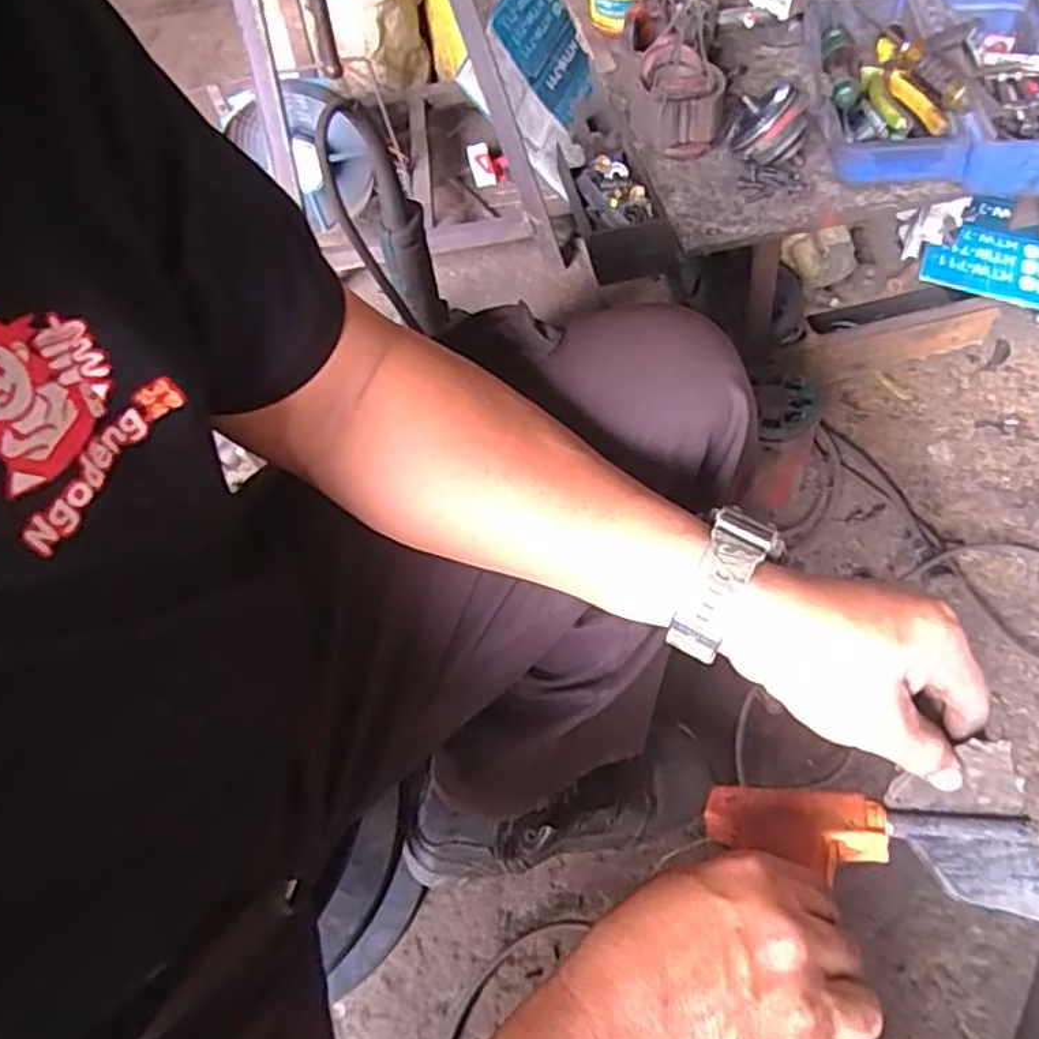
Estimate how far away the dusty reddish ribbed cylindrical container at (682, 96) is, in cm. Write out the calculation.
Edges: (676, 34), (676, 159)
True span ≈ 12.5 cm
Apparent span = 159 − 34 = 125 px
Focal length ≈ 770 px
Distance = focal length × true span ÷ apparent span = 770 × 12.5 ÷ 125 = 77.0 cm
